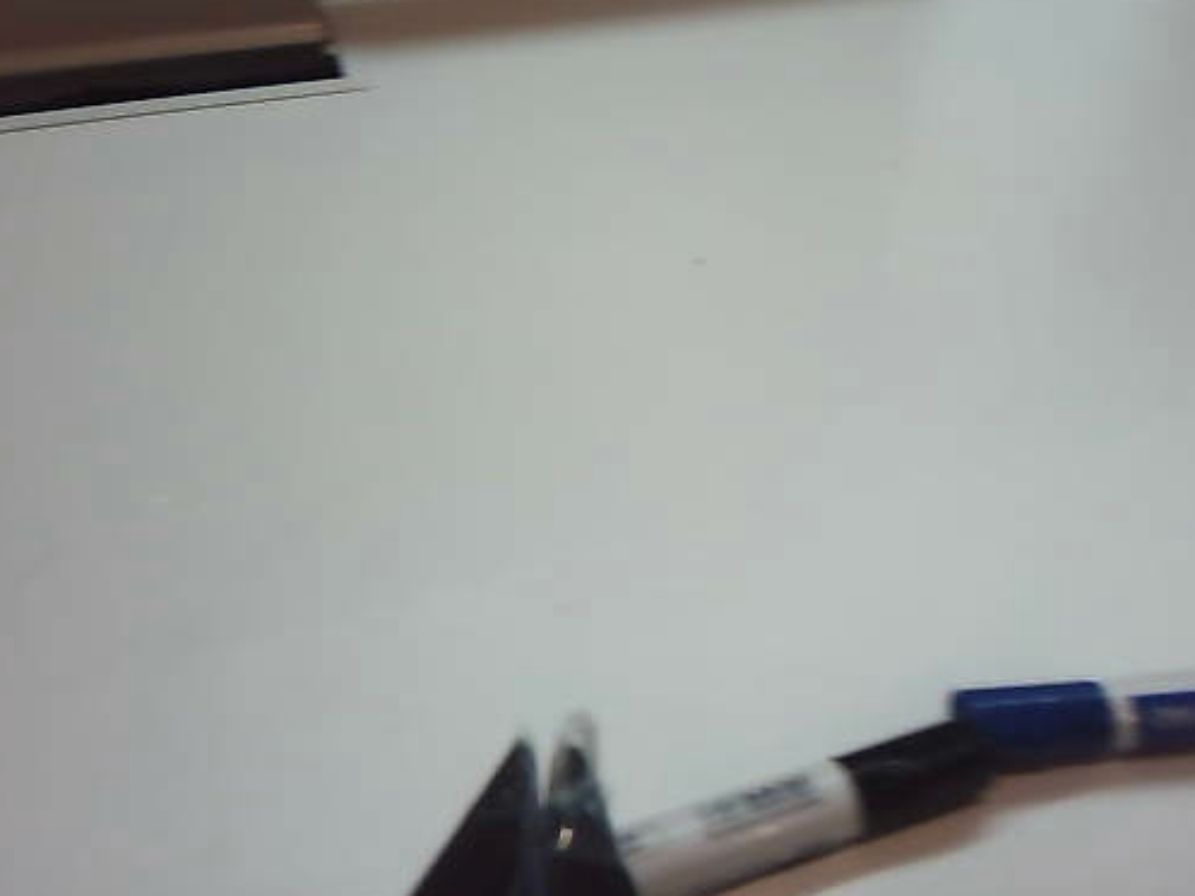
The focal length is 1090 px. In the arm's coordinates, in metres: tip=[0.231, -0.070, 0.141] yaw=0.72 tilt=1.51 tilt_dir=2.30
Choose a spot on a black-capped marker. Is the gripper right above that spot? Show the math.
Black-capped marker: at (785, 817)
Where the gripper would land: below the image
Offset right in the image ≈ 0.030 m
Offset up in the image ≈ 0.069 m
Image right, in the arm's axes = (cos(yaw), sin(yaw)) = (cos(0.72), sin(0.72)) = (0.752, 0.659)
Image up, in the arm's axes = (-sin(yaw), cos(yaw)) = (-0.659, 0.752)
Move = offset right · image right + offset up · image up = 0.030 · (0.752, 0.659) + 0.069 · (-0.659, 0.752) = (-0.023, 0.072) m
Target = tip + move = (0.231, -0.070) + (-0.023, 0.072) = (0.208, 0.002) m
Length of the move = √((-0.023)² + 0.072²) = 0.076 m
Lined up (within 0.02 m)? 0.076 ≥ 0.02, so no
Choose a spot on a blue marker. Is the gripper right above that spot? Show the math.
Blue marker: at (1172, 717)
Where the gripper would land: below the image
Offset right in the image ≈ 0.112 m
Offset up in the image ≈ 0.093 m
Image right, in the arm's axes = (cos(yaw), sin(yaw)) = (cos(0.72), sin(0.72)) = (0.752, 0.659)
Image up, in the arm's axes = (-sin(yaw), cos(yaw)) = (-0.659, 0.752)
Move = offset right · image right + offset up · image up = 0.112 · (0.752, 0.659) + 0.093 · (-0.659, 0.752) = (0.023, 0.144) m
Target = tip + move = (0.231, -0.070) + (0.023, 0.144) = (0.254, 0.074) m
Length of the move = √(0.023² + 0.144²) = 0.146 m
Lined up (within 0.02 m)? 0.146 ≥ 0.02, so no
